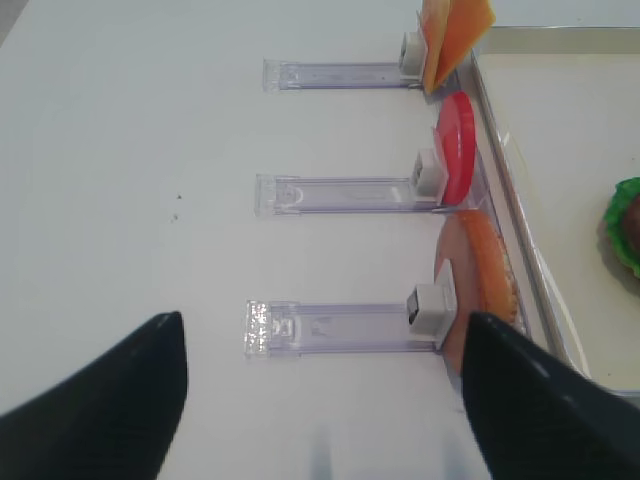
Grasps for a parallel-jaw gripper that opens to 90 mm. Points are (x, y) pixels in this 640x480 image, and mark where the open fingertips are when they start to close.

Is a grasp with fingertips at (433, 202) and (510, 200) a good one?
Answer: No

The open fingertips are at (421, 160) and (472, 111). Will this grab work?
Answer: Yes

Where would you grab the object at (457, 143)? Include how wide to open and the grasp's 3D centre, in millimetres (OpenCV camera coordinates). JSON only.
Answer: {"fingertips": [[414, 148], [494, 140]], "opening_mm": 59, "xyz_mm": [95, -53, 351]}

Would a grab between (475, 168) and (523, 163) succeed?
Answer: Yes

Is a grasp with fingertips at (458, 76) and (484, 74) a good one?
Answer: No

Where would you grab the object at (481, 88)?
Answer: [[480, 150], [510, 149]]

